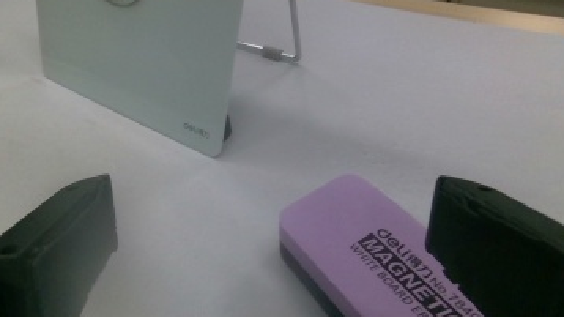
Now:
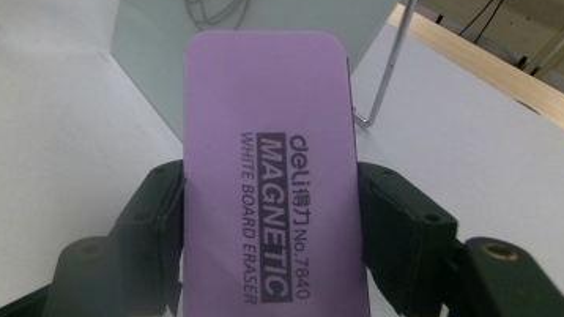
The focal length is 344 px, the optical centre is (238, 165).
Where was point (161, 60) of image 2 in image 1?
[91, 53]
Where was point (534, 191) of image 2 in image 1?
[455, 64]
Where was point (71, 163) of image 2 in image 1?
[29, 165]
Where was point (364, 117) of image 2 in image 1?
[291, 53]
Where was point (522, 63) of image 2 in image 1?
hidden
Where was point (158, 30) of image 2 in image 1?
[80, 27]
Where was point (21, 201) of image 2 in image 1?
out of view
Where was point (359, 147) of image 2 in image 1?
[296, 77]
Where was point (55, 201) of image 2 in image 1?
[21, 198]
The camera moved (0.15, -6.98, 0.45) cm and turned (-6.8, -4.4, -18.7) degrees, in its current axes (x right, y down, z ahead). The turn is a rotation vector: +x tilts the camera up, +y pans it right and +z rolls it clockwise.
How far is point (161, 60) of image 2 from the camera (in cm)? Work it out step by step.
Same point in image 1: (91, 53)
Lens distortion: small
Corrected for the turn = (91, 53) rotated by (6.8, 4.4, 18.7) degrees = (165, -29)
Disparity in y = -29 − 60 = -89 px
Pixels from centre = -29 − 165 = -194 px
Depth = (focal length × move down − pixels from centre × move ahead) ÷ disparity = (344 × (-6.98) − (-194) × 0.45) ÷ (-89) = (-2401.12 − (-87.3)) ÷ (-89) = -2313.82 ÷ (-89) = 26.0 cm
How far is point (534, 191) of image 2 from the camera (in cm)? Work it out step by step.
Same point in image 1: (455, 64)
Lens distortion: small
Corrected for the turn = (455, 64) rotated by (6.8, 4.4, 18.7) degrees = (532, 99)
Disparity in y = 99 − 191 = -92 px
Pixels from centre = 99 − 165 = -66 px
Depth = (focal length × move down − pixels from centre × move ahead) ÷ disparity = (344 × (-6.98) − (-66) × 0.45) ÷ (-92) = (-2401.12 − (-29.7)) ÷ (-92) = -2371.42 ÷ (-92) = 25.8 cm
